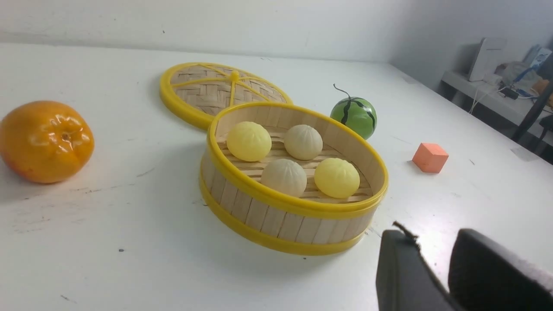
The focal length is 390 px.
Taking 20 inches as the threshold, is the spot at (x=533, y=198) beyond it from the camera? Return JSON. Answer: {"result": true}
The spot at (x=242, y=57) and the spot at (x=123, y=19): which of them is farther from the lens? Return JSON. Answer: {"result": "spot at (x=242, y=57)"}
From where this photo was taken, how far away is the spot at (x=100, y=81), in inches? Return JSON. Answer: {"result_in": 23.3}
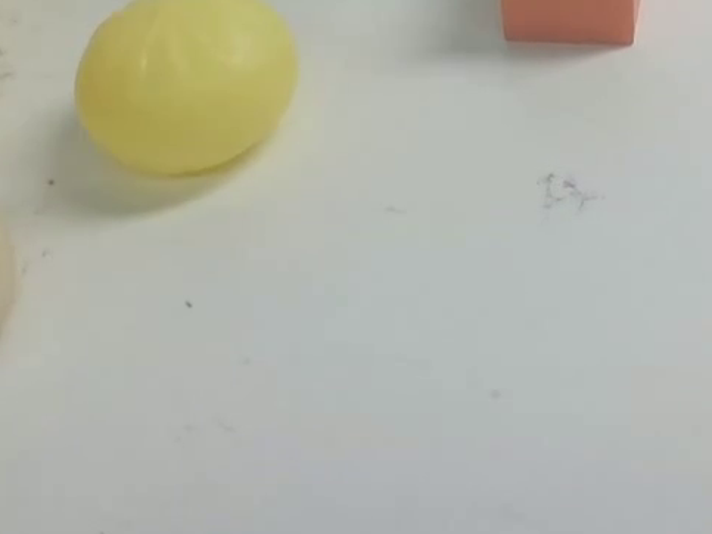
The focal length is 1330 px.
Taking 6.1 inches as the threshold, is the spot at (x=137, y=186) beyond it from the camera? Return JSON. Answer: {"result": true}
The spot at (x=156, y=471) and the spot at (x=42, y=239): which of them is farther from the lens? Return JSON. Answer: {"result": "spot at (x=42, y=239)"}
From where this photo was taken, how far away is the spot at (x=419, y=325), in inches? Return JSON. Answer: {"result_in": 11.1}
